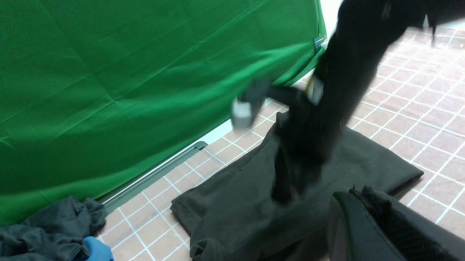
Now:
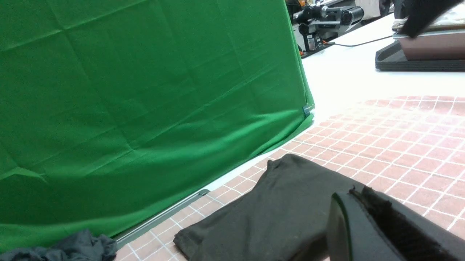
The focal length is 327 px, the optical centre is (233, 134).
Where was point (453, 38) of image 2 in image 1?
out of view
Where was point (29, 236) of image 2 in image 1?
[2, 207]
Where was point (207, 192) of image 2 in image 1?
[205, 145]
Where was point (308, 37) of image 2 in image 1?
out of view
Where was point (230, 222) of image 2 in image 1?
[235, 192]
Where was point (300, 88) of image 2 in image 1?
[312, 16]
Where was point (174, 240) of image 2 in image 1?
[171, 208]
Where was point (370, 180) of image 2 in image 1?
[394, 142]
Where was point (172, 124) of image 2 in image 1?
[161, 68]
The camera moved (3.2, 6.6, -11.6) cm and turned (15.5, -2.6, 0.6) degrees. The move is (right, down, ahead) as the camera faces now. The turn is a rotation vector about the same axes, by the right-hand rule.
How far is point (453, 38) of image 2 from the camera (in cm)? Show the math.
In image 1: out of view, so can't triangulate
Depth by eye ≈ 96.4 cm
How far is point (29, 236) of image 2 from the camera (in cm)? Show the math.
In image 1: (2, 207)
Lens distortion: small
With the camera's turn undone = (2, 207) rotated by (-15.5, 2.6, -0.6) degrees = (2, 307)
Shift in y = 307 − 236 = 71 px
Pixels from centre = 307 − 134 = 173 px
Depth = (focal length × move down − pixels from centre × move ahead) ÷ shift = (327 × 6.6 − 173 × (-11.6)) ÷ 71 = (2158.2 − (-2006.8)) ÷ 71 = 4165 ÷ 71 = 58.7 cm
